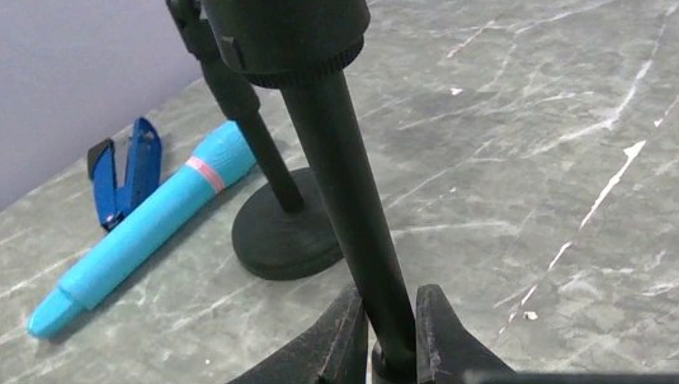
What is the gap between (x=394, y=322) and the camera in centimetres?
12.6

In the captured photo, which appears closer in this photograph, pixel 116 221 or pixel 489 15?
pixel 116 221

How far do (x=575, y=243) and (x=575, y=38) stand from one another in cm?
26.4

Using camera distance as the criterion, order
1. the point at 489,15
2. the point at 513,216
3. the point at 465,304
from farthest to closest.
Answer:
the point at 489,15 > the point at 513,216 > the point at 465,304

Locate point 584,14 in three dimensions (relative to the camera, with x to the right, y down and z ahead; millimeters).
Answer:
(250, -182, 544)

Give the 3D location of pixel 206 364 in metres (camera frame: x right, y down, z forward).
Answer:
(-0.086, 0.113, 0.367)

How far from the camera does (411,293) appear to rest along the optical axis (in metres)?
0.353

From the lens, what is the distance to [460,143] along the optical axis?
0.450 metres

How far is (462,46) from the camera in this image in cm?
56.8

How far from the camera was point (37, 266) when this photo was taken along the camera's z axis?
51.0 centimetres

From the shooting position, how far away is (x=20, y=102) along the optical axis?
1.991 feet

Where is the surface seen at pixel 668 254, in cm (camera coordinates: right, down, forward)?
(20.0, 3.7, 30.9)

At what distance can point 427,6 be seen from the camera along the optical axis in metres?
0.661

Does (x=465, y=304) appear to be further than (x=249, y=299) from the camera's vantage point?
No

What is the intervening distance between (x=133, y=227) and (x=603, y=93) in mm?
395

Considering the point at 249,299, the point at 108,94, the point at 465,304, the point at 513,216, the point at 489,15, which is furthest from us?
the point at 108,94

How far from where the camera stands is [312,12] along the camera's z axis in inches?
3.24

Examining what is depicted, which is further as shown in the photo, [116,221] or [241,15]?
[116,221]

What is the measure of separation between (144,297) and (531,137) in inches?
12.79

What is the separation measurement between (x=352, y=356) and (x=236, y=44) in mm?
57

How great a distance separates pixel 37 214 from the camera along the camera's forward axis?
0.577 meters

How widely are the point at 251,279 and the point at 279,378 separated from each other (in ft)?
1.097

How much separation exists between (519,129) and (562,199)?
92 millimetres
